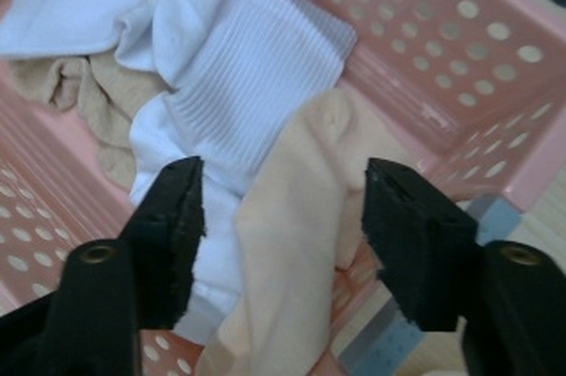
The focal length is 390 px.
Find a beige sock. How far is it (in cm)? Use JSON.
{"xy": [300, 208], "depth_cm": 17.2}
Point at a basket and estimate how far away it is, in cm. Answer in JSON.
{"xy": [487, 84], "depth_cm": 18.0}
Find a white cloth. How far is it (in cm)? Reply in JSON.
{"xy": [267, 61], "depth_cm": 20.8}
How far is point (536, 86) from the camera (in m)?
0.16
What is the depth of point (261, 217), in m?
0.18
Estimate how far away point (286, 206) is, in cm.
17.7
